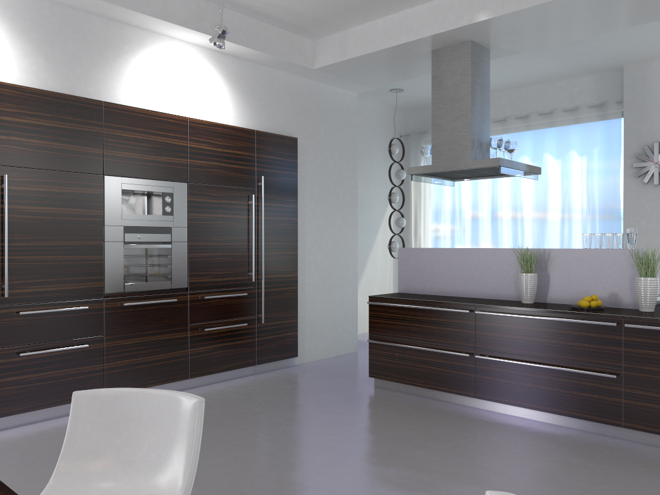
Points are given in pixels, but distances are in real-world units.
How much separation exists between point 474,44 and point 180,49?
2.70 m

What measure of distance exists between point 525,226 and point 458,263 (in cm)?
308

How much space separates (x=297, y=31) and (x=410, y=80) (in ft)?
7.36

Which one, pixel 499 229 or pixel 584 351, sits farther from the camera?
pixel 499 229

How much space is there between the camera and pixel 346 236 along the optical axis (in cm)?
695

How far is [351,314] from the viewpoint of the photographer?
7028 millimetres

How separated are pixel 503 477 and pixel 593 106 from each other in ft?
18.3

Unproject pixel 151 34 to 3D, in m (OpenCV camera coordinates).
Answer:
(-1.56, -1.87, 5.01)

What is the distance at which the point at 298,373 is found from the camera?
19.4ft

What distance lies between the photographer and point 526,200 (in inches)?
309

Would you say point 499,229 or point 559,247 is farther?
point 499,229

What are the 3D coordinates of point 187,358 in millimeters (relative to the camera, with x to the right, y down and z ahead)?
(-1299, 1017, 5226)

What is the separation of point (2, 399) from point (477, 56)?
4.85 meters

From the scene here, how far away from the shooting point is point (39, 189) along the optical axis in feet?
14.0

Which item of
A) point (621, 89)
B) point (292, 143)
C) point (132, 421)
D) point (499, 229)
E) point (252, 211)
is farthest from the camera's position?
point (499, 229)

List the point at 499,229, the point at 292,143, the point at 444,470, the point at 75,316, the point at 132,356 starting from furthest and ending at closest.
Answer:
the point at 499,229 > the point at 292,143 > the point at 132,356 > the point at 75,316 > the point at 444,470

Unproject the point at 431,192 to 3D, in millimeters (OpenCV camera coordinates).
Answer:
(1568, -851, 8830)

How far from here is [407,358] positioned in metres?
5.05

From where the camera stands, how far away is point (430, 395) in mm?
4965

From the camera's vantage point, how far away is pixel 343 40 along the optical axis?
5.79m

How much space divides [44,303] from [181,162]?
1679mm

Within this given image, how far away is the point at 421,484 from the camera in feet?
10.5

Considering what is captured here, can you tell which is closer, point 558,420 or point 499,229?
point 558,420
